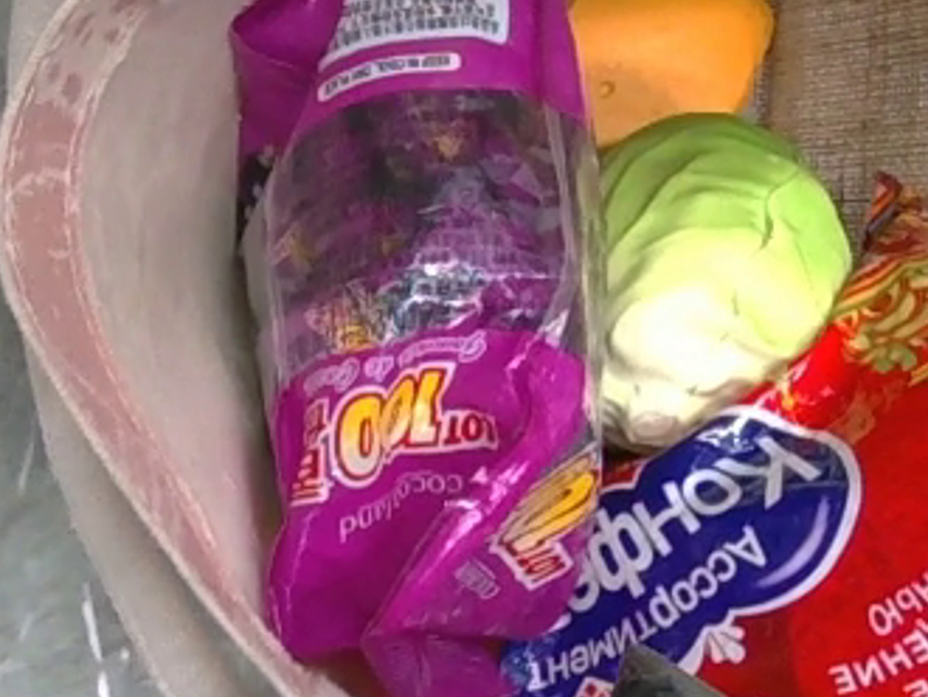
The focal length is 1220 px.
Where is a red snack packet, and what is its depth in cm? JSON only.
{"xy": [923, 555], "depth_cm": 27.7}
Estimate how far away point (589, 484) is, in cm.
27.7
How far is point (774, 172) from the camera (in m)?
0.319
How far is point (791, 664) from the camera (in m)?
0.292
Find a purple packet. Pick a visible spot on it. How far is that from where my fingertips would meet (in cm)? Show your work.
Where the fingertips would meet: at (295, 662), depth ≈ 14.9 cm
Purple packet: at (420, 158), depth ≈ 22.9 cm
Forward = object depth - fingertip depth = 22.9 - 14.9 = 8.0 cm
Right of the fingertips ≈ 2.0 cm
Down from the fingertips ≈ -8.5 cm
Straight-line distance = sqrt(forward^2 + right^2 + down^2) = sqrt(8.0^2 + 2.0^2 + (-8.5)^2) = 11.8 cm
